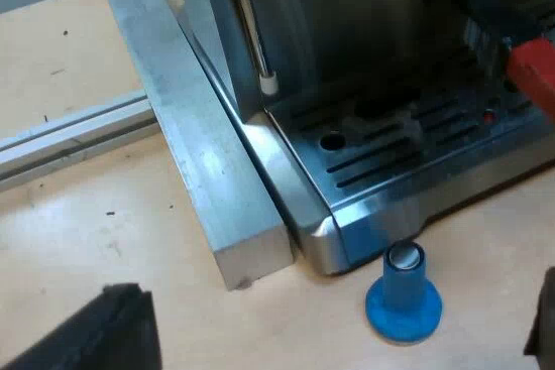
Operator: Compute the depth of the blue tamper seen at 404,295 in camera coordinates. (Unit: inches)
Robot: The blue tamper seen at 404,295 sits about 14.7 inches away.
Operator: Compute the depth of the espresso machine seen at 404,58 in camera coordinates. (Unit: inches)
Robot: The espresso machine seen at 404,58 sits about 19.5 inches away.
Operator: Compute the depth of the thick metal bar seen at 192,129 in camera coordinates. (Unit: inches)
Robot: The thick metal bar seen at 192,129 sits about 18.7 inches away.
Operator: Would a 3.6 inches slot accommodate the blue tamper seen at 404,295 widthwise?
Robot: Yes
